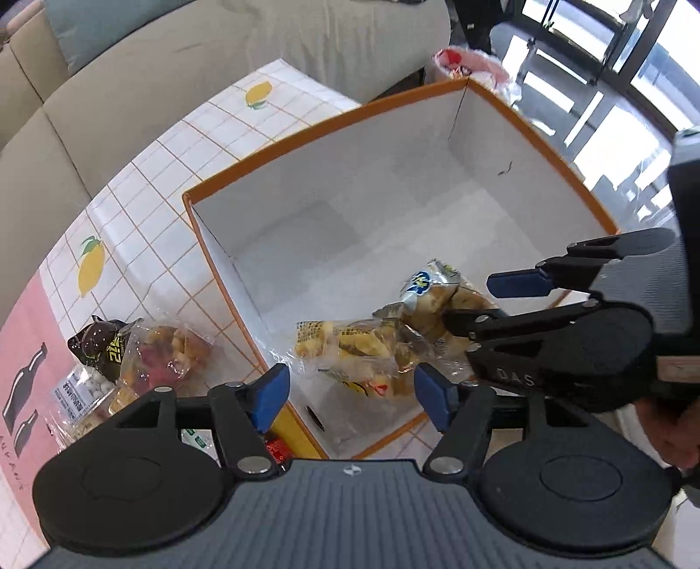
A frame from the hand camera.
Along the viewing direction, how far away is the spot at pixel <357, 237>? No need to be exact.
32 centimetres
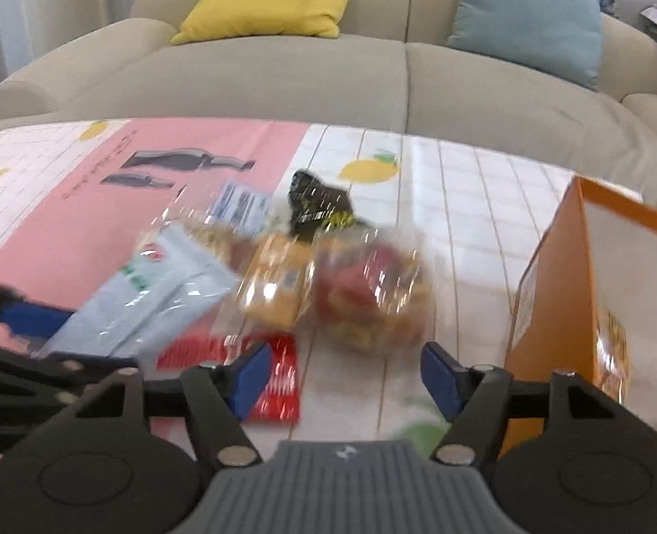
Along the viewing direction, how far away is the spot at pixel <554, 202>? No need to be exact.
37 centimetres
